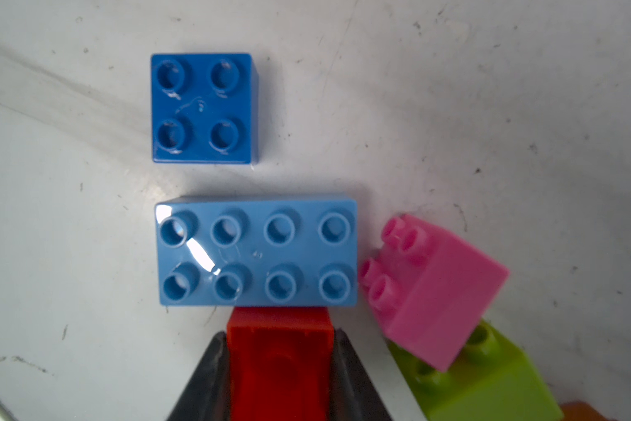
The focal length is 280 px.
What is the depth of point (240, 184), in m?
0.104
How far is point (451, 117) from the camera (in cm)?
10.0
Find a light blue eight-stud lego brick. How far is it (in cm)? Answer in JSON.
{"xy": [257, 252], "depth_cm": 8.5}
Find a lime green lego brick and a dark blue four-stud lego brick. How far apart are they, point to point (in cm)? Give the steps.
Lime green lego brick: at (483, 388), depth ≈ 7.4 cm
Dark blue four-stud lego brick: at (203, 108), depth ≈ 8.5 cm
Offset in the image plane ≈ 10.6 cm
Depth offset = 8.5 - 7.4 = 1.1 cm
Straight-line distance = √(offset in the image plane² + depth offset²) = √(10.6² + 1.1²) = 10.7 cm
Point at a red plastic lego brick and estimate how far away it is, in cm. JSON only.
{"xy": [280, 370], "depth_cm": 8.0}
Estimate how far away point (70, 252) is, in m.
0.109
